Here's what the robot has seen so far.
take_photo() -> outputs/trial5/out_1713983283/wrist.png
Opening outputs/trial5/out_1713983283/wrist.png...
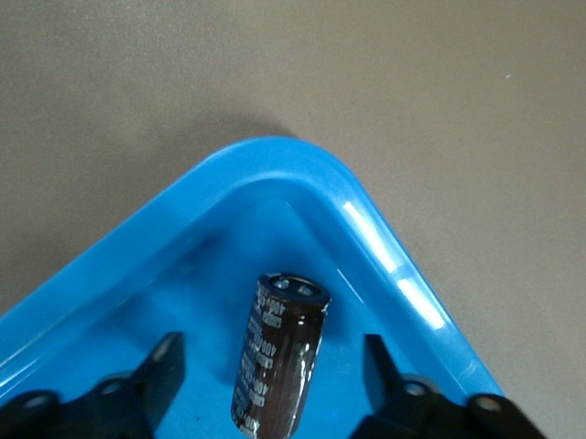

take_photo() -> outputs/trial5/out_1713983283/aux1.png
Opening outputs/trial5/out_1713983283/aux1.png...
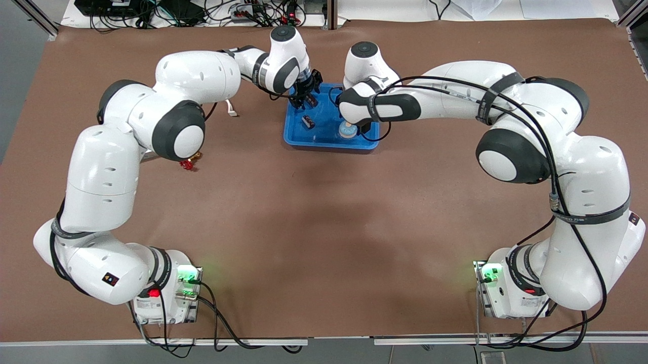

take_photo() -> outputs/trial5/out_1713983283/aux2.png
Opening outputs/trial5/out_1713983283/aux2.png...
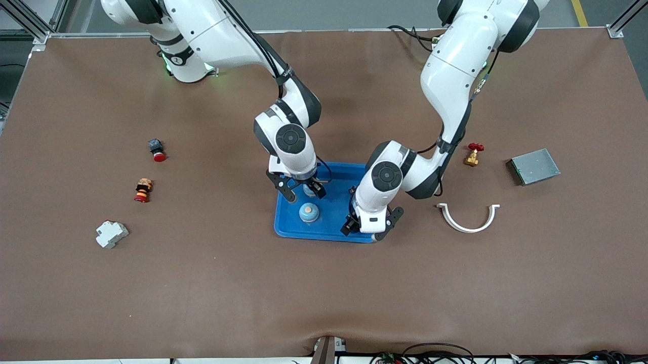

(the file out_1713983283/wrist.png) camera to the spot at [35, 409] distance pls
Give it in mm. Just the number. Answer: 97
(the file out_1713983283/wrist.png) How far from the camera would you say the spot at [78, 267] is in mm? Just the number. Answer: 113
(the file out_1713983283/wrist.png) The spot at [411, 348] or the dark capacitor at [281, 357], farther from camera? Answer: spot at [411, 348]
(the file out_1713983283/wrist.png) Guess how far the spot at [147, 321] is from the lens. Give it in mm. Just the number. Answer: 149
